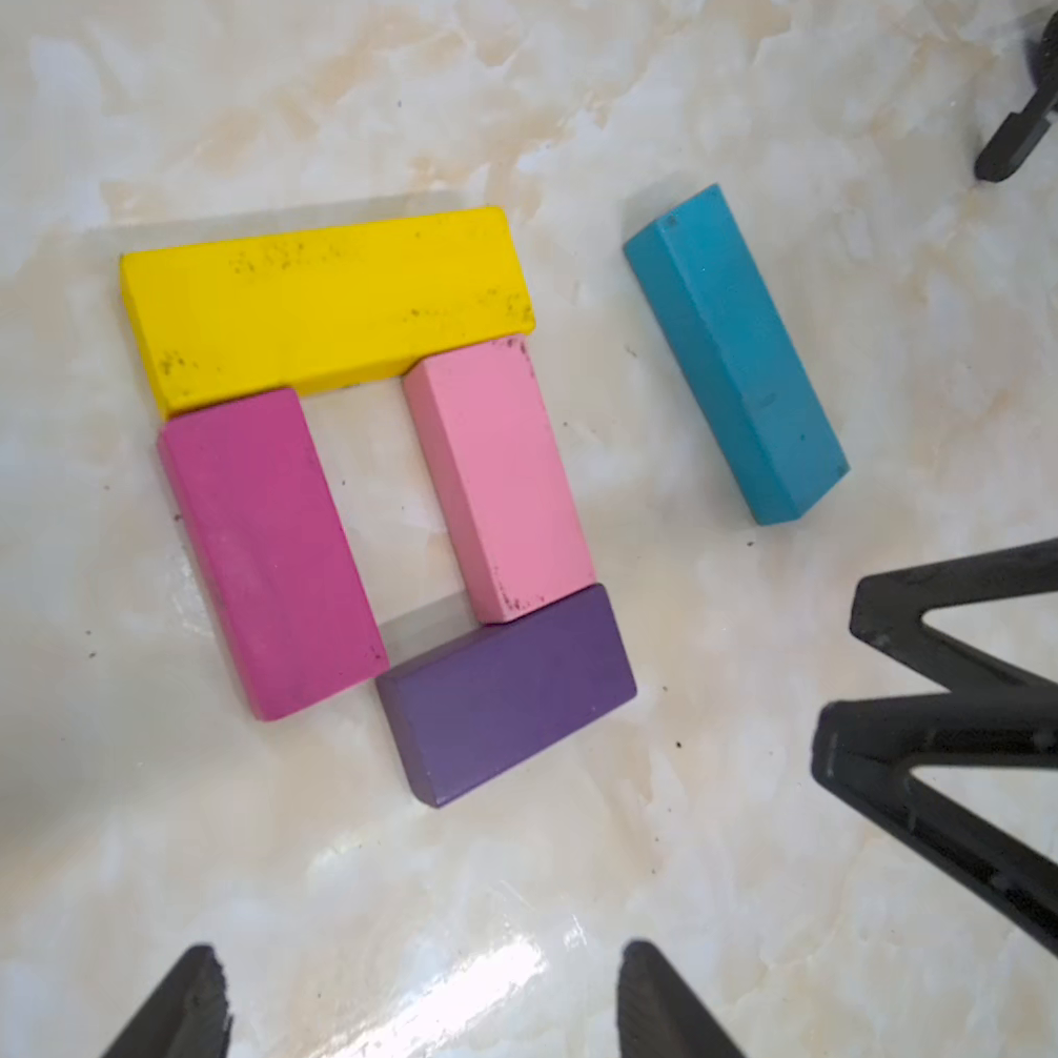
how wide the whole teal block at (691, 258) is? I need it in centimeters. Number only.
3
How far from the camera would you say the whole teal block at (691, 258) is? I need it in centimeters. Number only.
20
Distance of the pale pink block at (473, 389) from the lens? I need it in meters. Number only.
0.16
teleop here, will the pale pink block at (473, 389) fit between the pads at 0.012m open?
Nope.
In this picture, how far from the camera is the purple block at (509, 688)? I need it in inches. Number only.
6
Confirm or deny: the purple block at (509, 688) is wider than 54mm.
Nope.
